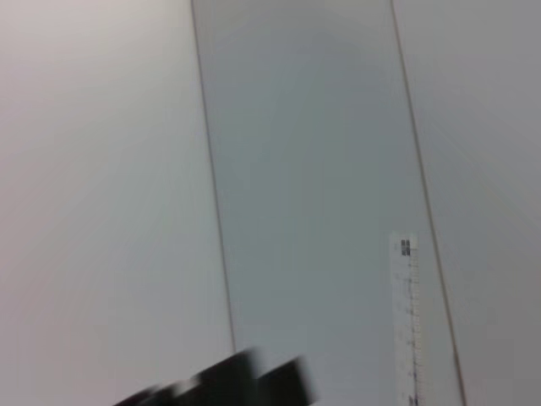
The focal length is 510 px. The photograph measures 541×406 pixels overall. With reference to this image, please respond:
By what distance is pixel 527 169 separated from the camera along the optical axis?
450mm

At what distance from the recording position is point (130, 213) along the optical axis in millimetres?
792

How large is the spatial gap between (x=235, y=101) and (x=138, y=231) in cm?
25.5

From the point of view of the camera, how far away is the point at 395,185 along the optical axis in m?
0.562

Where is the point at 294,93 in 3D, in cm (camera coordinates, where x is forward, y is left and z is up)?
(69.9, -2.5, 15.1)

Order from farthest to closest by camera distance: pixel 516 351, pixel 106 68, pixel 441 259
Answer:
1. pixel 106 68
2. pixel 441 259
3. pixel 516 351

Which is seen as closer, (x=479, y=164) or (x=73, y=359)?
(x=479, y=164)

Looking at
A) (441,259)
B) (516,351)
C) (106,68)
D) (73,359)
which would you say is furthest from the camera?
(106,68)

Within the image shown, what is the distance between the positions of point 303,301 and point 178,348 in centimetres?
23.1

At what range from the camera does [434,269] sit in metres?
0.523

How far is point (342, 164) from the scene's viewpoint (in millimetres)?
625

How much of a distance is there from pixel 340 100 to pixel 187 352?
1.469 feet

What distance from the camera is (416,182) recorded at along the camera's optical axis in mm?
539

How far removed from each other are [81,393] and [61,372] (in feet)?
0.134

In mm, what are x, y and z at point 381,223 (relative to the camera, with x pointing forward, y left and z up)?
(578, -119, -22)

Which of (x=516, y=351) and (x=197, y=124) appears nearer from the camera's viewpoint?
(x=516, y=351)

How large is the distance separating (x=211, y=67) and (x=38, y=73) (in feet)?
0.889

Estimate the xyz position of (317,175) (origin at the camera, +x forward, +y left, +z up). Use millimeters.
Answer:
(662, -53, 37)

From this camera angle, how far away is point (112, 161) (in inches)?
31.27

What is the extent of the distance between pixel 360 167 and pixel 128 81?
43.8 centimetres

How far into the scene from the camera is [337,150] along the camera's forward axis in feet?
2.075

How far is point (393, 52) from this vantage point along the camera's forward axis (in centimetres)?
56.3

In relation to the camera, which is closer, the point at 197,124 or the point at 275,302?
the point at 275,302
